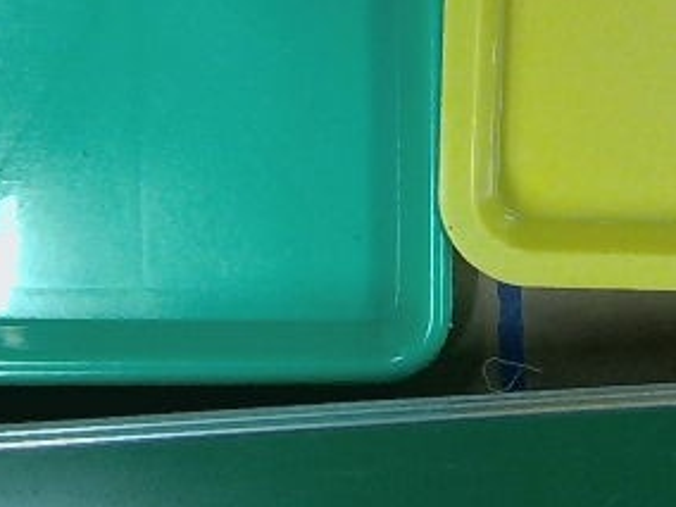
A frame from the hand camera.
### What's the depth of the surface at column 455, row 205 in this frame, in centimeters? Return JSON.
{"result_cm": 42.5}

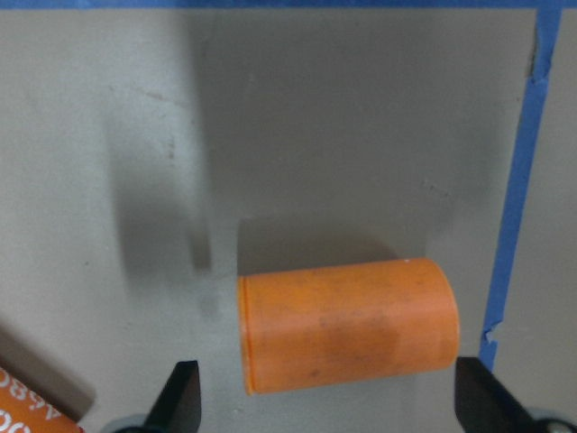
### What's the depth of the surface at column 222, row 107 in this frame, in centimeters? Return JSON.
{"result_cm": 15.9}

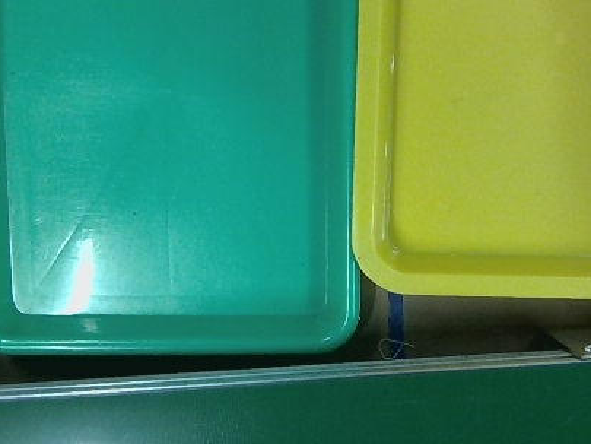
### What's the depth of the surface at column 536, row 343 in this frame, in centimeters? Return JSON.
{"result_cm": 44.1}

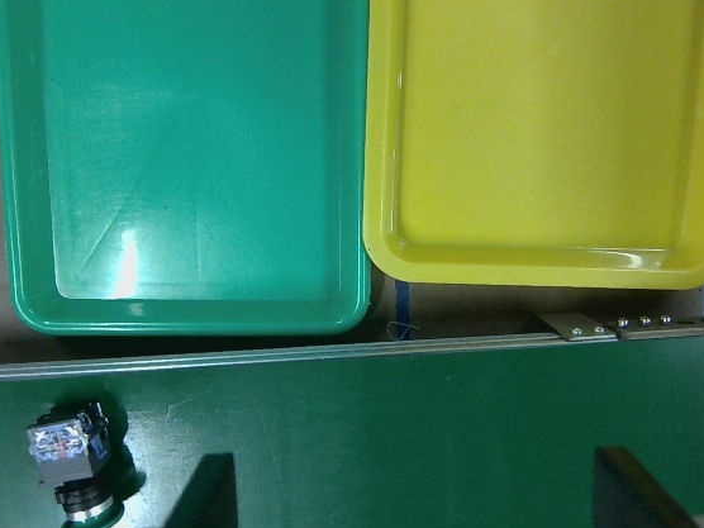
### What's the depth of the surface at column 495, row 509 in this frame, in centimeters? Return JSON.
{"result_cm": 39.5}

